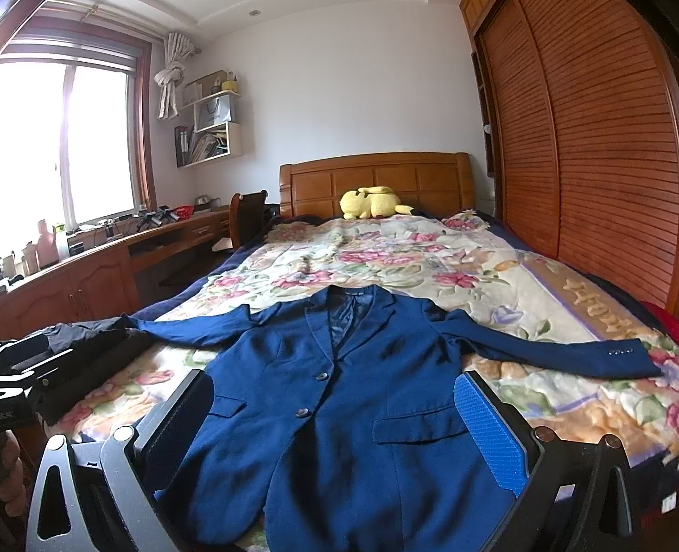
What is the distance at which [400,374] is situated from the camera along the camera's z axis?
0.423 m

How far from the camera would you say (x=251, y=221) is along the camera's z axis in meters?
1.611

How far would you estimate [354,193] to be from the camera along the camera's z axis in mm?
1735

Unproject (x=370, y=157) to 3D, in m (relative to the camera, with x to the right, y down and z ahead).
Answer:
(0.218, -0.832, 1.895)

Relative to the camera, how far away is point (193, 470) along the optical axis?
233 millimetres

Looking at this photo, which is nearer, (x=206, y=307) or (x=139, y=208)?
(x=206, y=307)

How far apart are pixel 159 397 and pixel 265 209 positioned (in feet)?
5.335

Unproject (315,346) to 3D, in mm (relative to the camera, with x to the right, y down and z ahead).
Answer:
(-45, 133, 532)

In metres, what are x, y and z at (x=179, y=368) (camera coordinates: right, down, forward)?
(-0.325, 0.184, 0.496)

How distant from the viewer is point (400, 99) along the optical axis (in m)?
1.759

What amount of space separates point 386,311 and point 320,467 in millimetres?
427

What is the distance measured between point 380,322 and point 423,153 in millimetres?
1628

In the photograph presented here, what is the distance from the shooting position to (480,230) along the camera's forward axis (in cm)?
139.9

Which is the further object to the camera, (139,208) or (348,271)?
(139,208)

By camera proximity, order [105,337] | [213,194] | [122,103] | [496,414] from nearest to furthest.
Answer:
[496,414], [105,337], [122,103], [213,194]

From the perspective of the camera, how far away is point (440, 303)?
0.679m

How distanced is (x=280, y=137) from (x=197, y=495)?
2.216m

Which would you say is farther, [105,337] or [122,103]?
[122,103]

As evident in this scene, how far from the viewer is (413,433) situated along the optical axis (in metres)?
0.296

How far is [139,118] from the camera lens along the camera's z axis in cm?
144.7

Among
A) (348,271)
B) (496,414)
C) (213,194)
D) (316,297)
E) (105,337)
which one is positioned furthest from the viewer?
(213,194)

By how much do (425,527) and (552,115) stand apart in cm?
129.1

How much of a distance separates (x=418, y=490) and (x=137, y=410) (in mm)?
421
